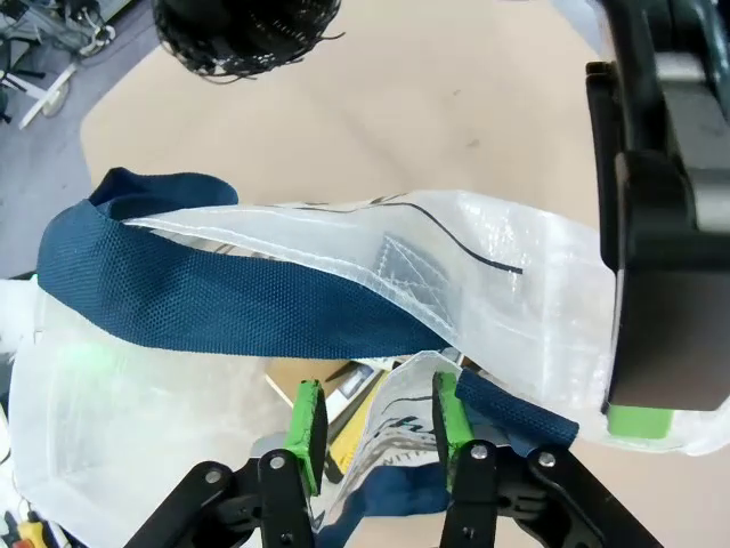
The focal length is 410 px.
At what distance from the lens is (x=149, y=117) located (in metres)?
0.477

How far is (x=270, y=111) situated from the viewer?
0.444 metres

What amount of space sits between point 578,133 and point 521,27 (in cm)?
14.9

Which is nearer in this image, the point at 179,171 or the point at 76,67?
the point at 179,171

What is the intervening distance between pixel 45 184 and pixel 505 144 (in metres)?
2.154

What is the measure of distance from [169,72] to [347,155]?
1.002 feet

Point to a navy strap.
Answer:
(228,303)

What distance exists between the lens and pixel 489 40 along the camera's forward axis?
15.95 inches

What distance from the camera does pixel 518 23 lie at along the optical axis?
1.315 feet

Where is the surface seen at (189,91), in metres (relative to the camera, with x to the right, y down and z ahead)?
(-0.237, -0.249, 0.468)

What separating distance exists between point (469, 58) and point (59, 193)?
76.86 inches

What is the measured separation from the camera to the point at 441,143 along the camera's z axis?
0.404m

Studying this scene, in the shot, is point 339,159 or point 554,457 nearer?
point 554,457

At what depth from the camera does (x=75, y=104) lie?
1.583 meters

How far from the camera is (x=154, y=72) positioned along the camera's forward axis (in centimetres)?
48.5

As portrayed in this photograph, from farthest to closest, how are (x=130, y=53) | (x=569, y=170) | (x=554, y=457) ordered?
(x=130, y=53), (x=569, y=170), (x=554, y=457)

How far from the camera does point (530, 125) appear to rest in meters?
0.387

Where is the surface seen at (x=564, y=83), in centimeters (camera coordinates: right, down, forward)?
(21.1, -21.6, 38.3)
